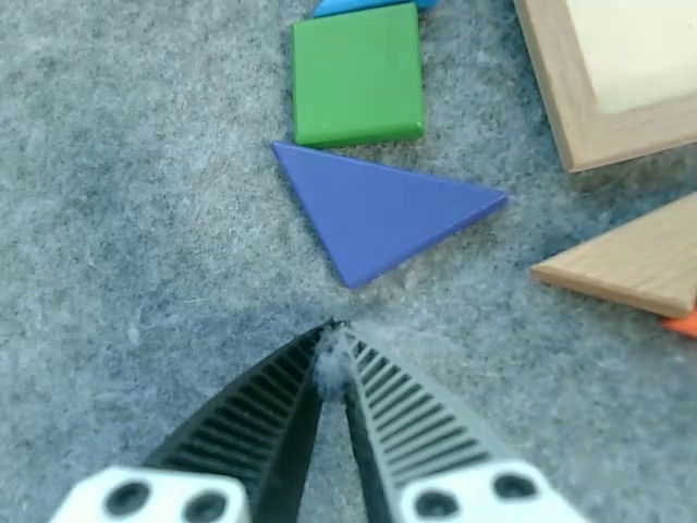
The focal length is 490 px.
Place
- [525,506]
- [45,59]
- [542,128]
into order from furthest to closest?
1. [45,59]
2. [542,128]
3. [525,506]

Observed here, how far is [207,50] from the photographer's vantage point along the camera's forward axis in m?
0.150

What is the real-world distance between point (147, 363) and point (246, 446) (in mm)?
70

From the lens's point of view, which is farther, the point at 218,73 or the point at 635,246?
the point at 218,73

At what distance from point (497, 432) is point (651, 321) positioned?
0.046m

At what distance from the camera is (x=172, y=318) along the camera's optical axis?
144 mm

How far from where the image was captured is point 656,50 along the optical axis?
0.123 meters

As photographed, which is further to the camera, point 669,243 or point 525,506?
point 669,243

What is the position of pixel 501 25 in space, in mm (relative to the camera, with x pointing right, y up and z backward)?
(41, 63, -133)

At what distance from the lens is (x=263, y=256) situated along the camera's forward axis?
0.141 metres

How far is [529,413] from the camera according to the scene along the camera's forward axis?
123 mm

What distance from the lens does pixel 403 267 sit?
5.22 inches

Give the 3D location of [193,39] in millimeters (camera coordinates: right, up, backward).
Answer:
(-47, 67, -151)

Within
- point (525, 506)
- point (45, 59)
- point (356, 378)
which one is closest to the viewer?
point (525, 506)

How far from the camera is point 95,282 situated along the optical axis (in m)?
0.150

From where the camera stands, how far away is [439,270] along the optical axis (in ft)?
0.429

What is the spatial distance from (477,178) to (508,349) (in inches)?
1.78

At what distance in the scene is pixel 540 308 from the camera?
0.125 metres

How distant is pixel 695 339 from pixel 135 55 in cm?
17.5

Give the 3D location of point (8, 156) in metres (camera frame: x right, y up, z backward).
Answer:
(-0.111, 0.034, -0.160)

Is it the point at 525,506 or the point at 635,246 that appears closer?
the point at 525,506

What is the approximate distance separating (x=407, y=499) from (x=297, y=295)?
7.4 cm

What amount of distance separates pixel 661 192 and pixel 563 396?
5.6cm
